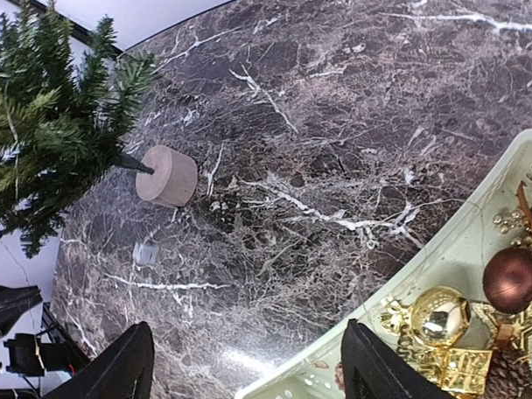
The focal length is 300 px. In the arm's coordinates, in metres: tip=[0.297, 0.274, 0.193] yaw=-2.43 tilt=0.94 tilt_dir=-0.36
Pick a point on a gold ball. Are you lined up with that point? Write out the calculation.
Gold ball: at (440, 313)
Where the gripper would land, going straight down: (362, 306)
Error right in the picture ≈ 0.068 m
Error up in the picture ≈ -0.008 m
Picture right, in the arm's axes = (cos(yaw), sin(yaw)) = (cos(-2.43), sin(-2.43)) = (-0.757, -0.653)
Picture up, in the arm's axes = (-sin(yaw), cos(yaw)) = (0.653, -0.757)
Move = error right × picture right + error up × picture up = 0.068 × (-0.757, -0.653) + (-0.008) × (0.653, -0.757) = (-0.057, -0.038) m
Goal = tip + move = (0.297, 0.274) + (-0.057, -0.038) = (0.240, 0.236) m
Length of the move = √((-0.057)² + (-0.038)²) = 0.069 m
Lined up (within 0.02 m)? 0.069 ≥ 0.02, so no
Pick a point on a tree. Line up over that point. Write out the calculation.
Tree: at (22, 122)
Where the gripper would land, going straight down: (362, 306)
Error right in the picture ≈ -0.164 m
Error up in the picture ≈ 0.123 m
Picture right, in the arm's axes = (cos(yaw), sin(yaw)) = (cos(-2.43), sin(-2.43)) = (-0.757, -0.653)
Picture up, in the arm's axes = (-sin(yaw), cos(yaw)) = (0.653, -0.757)
Move = error right × picture right + error up × picture up = -0.164 × (-0.757, -0.653) + 0.123 × (0.653, -0.757) = (0.204, 0.014) m
Goal = tip + move = (0.297, 0.274) + (0.204, 0.014) = (0.501, 0.288) m
Length of the move = √(0.204² + 0.014²) = 0.204 m
Lined up already (within 0.02 m)? 0.204 ≥ 0.02, so no
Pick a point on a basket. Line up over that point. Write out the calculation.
Basket: at (451, 261)
Where the gripper would land, going straight down: (362, 306)
Error right in the picture ≈ 0.083 m
Error up in the picture ≈ 0.030 m
Picture right, in the arm's axes = (cos(yaw), sin(yaw)) = (cos(-2.43), sin(-2.43)) = (-0.757, -0.653)
Picture up, in the arm's axes = (-sin(yaw), cos(yaw)) = (0.653, -0.757)
Move = error right × picture right + error up × picture up = 0.083 × (-0.757, -0.653) + 0.030 × (0.653, -0.757) = (-0.043, -0.077) m
Goal = tip + move = (0.297, 0.274) + (-0.043, -0.077) = (0.254, 0.197) m
Length of the move = √((-0.043)² + (-0.077)²) = 0.088 m
Lined up already (within 0.02 m)? 0.088 ≥ 0.02, so no
